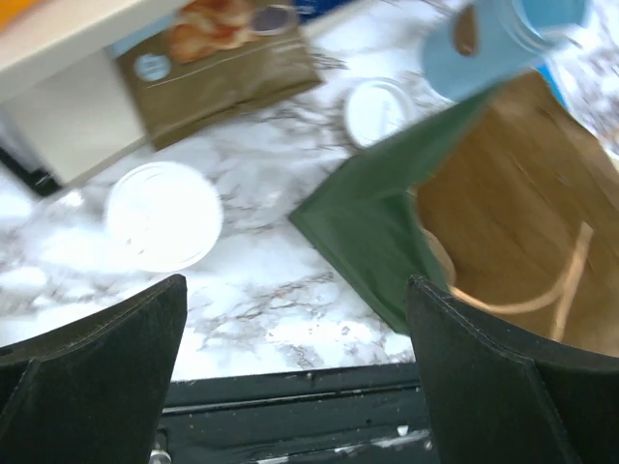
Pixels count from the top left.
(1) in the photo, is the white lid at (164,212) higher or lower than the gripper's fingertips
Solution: Higher
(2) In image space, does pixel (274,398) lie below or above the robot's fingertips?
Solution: Below
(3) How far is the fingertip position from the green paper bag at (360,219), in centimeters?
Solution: 14.5 centimeters
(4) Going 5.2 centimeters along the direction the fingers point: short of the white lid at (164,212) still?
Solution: Yes
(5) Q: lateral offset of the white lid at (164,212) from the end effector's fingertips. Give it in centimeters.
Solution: Left by 10.9 centimeters
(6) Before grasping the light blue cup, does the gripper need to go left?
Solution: No
